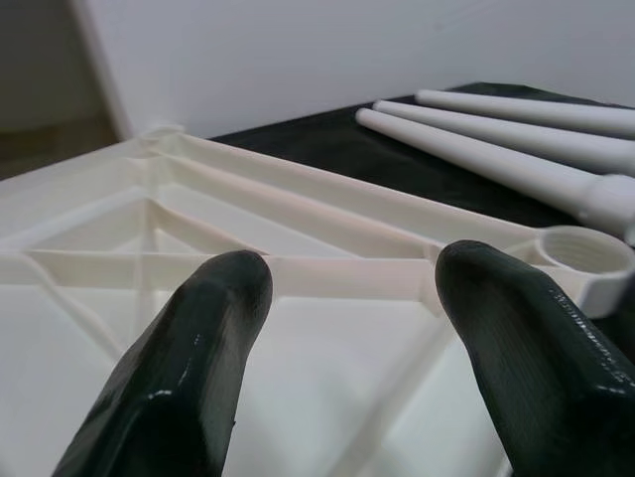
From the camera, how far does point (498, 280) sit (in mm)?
76

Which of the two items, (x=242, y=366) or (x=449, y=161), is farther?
(x=449, y=161)

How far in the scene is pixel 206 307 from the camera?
6.7 centimetres

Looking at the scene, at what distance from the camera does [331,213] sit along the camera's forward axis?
338 mm

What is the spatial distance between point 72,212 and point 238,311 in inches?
15.74

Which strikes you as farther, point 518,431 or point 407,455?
point 407,455

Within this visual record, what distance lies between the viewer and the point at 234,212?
383 millimetres

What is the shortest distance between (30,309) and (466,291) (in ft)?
0.952

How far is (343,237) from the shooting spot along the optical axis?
0.321 m

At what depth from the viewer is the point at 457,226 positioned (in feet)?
0.985

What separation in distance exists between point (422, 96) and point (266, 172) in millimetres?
415

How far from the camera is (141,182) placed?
43.7 centimetres

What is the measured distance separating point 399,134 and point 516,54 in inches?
19.04

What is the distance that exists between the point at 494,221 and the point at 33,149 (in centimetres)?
93.5

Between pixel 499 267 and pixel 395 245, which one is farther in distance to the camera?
pixel 395 245

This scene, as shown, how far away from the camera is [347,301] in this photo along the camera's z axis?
0.865 ft

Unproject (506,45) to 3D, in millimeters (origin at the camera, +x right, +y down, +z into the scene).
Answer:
(369, -382, 802)

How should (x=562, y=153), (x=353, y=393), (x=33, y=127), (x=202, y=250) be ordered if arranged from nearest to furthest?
(x=353, y=393)
(x=202, y=250)
(x=562, y=153)
(x=33, y=127)

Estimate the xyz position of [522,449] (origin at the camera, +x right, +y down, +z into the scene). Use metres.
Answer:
(0.034, 0.036, 0.068)

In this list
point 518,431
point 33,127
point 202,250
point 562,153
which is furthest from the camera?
point 33,127

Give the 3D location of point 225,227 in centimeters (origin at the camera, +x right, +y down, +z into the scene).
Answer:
(-8.6, -0.8, 35.9)

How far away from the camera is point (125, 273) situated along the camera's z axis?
28.4 cm

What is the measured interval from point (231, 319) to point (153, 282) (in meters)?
0.235
